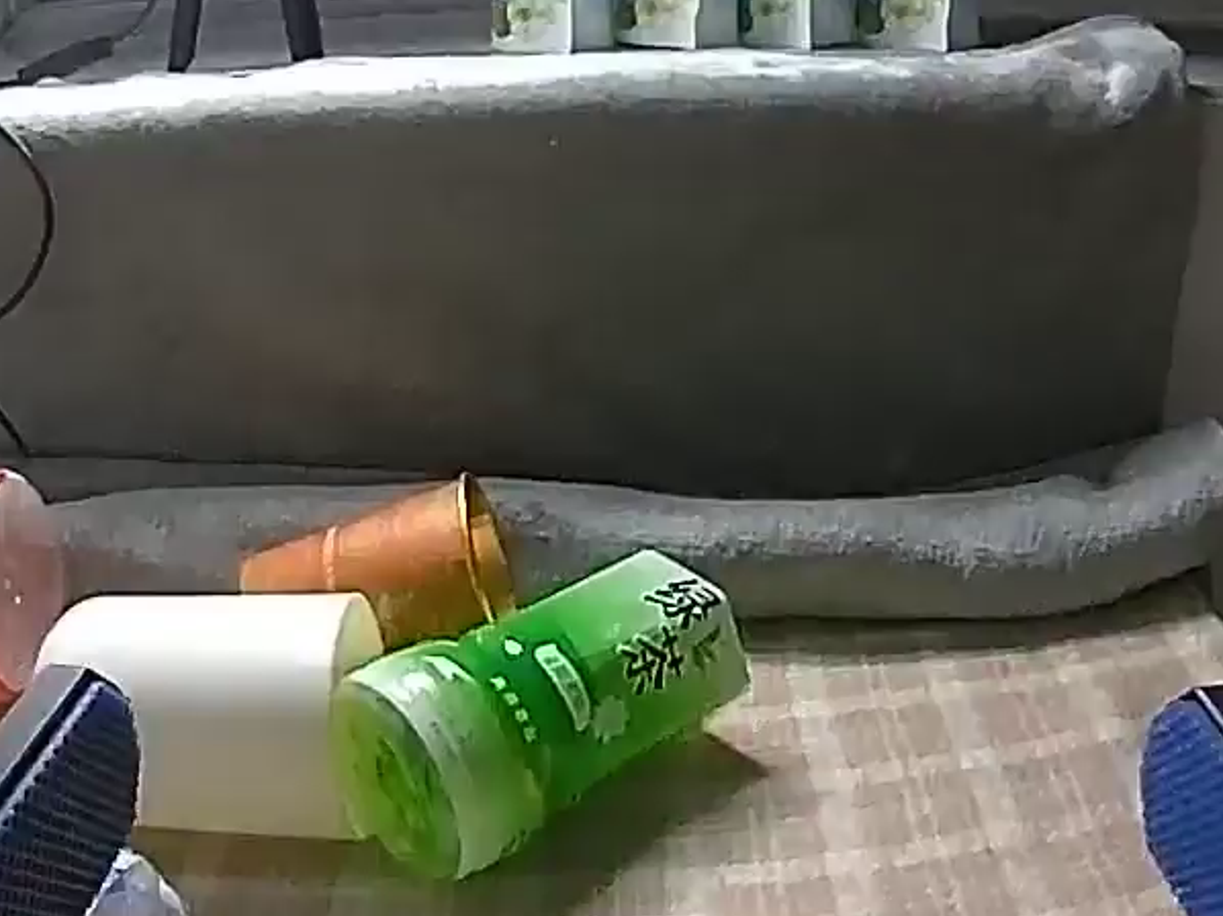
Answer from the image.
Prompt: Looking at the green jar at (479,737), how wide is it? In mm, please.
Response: Something like 55 mm.

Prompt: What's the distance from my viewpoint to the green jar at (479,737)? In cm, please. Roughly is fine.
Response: Roughly 32 cm.

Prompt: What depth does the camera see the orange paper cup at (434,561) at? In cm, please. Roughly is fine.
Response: 39 cm or so.

